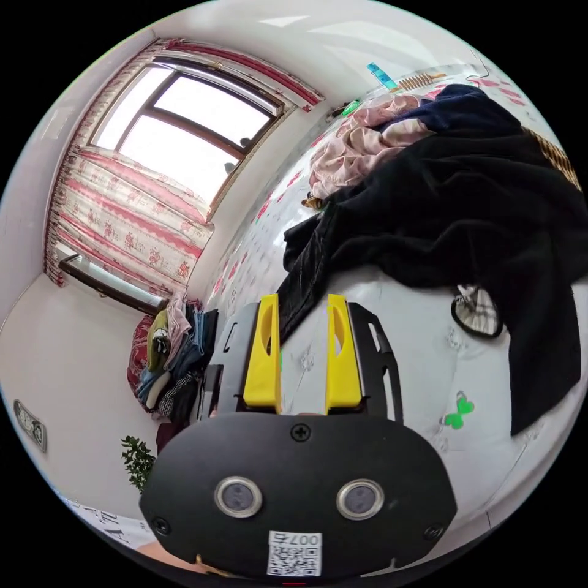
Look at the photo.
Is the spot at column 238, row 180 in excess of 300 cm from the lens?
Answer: no
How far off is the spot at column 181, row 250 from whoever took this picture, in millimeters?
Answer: 1716
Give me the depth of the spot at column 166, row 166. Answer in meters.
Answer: 1.400
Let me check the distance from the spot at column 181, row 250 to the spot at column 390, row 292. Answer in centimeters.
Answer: 216.5
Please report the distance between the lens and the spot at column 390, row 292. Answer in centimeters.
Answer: 23.2
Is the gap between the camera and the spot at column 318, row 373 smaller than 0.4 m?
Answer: yes
